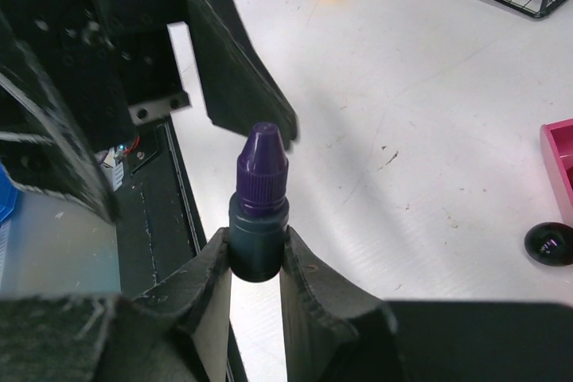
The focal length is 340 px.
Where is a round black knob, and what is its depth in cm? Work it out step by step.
Position in the image: (551, 239)
Edge pixels: (553, 223), (553, 265)
Size in the image = 265 - 223 = 42 px
Physical size ≈ 2.8 cm
Distance = focal length · physical size / size in the image = 340 · 2.8 / 42 = 22.7 cm
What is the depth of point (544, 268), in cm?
24.6
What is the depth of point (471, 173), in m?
0.299
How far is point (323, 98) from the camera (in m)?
0.425
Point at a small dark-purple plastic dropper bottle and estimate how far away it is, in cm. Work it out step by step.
Position in the image: (258, 203)
Edge pixels: (230, 202), (287, 202)
Size in the image = 287 - 230 = 57 px
Physical size ≈ 1.9 cm
Distance = focal length · physical size / size in the image = 340 · 1.9 / 57 = 11.3 cm
